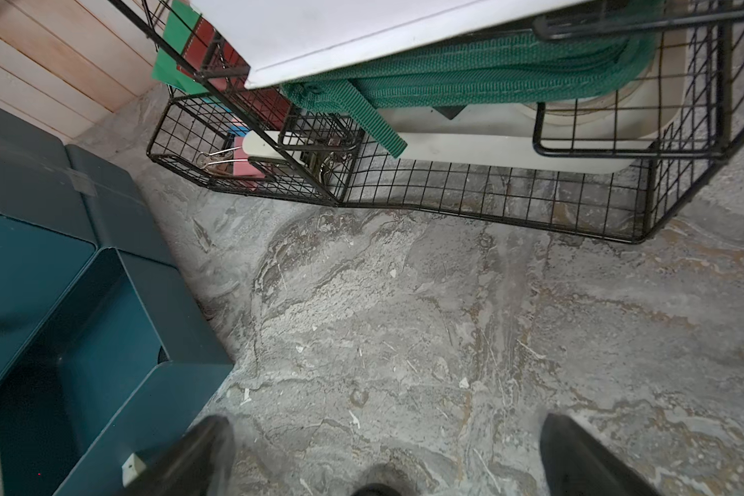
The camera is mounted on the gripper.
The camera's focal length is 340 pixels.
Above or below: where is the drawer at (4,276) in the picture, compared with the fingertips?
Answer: above
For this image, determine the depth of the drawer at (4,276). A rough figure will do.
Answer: 26 cm
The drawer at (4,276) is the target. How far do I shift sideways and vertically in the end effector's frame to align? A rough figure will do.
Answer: left by 30 cm, down by 5 cm
